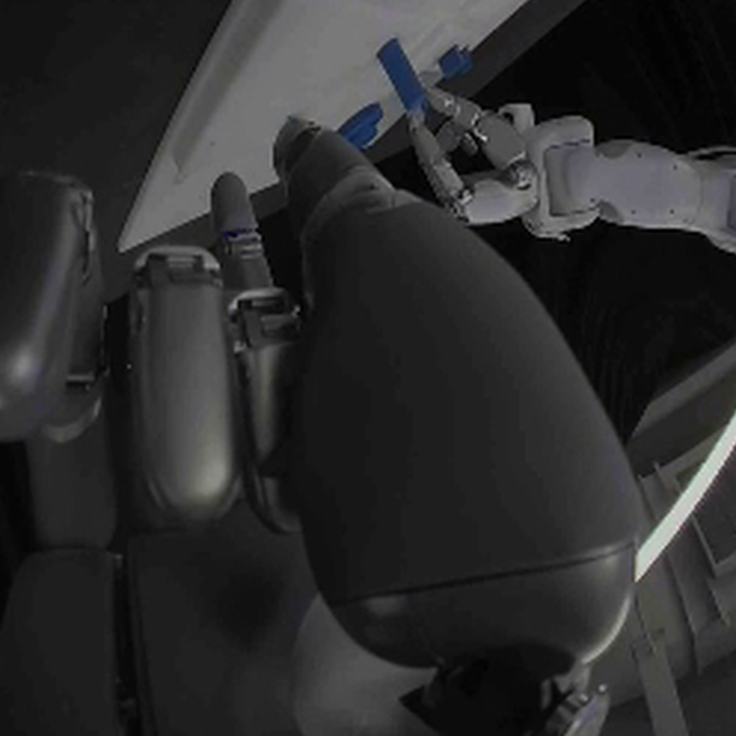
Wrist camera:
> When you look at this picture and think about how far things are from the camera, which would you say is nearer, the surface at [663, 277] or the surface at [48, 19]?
The surface at [48, 19].
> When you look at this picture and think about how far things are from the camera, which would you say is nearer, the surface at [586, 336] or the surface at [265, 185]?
The surface at [265, 185].
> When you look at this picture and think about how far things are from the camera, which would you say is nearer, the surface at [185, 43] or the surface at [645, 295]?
The surface at [185, 43].
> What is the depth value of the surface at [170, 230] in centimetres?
28.5 cm.
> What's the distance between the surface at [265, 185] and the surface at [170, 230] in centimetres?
10.6 cm.
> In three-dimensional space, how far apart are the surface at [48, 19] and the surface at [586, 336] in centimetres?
149.9 cm.
